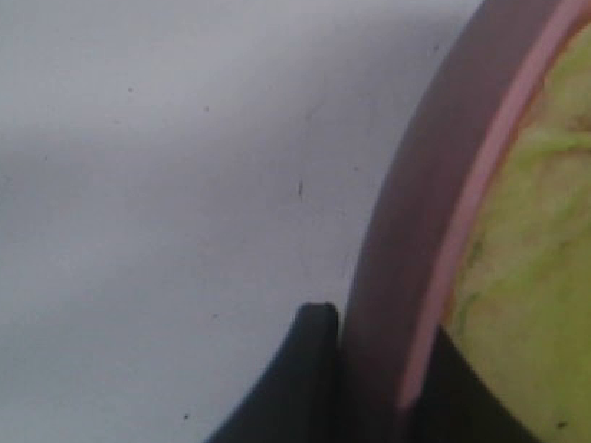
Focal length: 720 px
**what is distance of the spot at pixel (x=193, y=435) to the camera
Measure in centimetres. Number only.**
29.2

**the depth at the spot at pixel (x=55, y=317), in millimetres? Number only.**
252

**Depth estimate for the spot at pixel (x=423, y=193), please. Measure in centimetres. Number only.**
8.8

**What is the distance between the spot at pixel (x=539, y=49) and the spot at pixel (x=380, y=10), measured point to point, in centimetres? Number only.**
20.3

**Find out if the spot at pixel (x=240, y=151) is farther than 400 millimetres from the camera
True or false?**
False.

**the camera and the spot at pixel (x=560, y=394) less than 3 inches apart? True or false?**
False.

